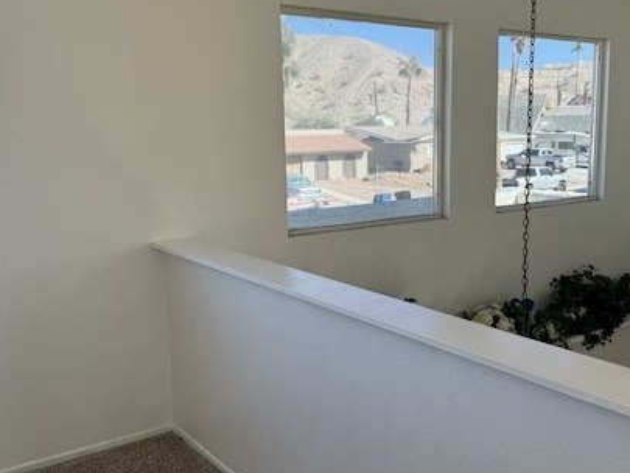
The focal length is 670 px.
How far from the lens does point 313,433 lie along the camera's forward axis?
214cm

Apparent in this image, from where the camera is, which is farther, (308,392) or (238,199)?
(238,199)

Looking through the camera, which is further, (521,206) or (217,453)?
(521,206)

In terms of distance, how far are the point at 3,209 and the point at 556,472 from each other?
7.14 ft

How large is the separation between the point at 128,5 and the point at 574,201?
314 cm

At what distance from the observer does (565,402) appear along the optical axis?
1.33 m

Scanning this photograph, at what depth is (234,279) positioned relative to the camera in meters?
2.47

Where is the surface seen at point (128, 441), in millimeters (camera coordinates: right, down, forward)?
(-824, 906, 3019)

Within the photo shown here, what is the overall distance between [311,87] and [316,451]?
6.10ft

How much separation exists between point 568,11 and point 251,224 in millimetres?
2545

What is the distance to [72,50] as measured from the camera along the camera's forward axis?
266 cm

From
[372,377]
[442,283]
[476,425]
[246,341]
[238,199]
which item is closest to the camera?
[476,425]

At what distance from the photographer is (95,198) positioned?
110 inches

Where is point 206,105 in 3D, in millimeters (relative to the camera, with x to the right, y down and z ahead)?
(-477, -578, 2964)

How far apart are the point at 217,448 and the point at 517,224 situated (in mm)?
2367

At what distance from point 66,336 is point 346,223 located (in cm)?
146

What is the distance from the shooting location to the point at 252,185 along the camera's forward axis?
314cm

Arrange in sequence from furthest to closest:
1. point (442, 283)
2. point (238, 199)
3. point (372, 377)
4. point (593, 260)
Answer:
point (593, 260) > point (442, 283) > point (238, 199) > point (372, 377)

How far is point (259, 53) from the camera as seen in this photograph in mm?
3073

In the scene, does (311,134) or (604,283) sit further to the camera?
(604,283)

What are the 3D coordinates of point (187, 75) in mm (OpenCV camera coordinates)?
(-547, -693, 2904)

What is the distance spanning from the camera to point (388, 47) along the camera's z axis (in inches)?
140

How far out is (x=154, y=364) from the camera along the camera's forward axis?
306 centimetres
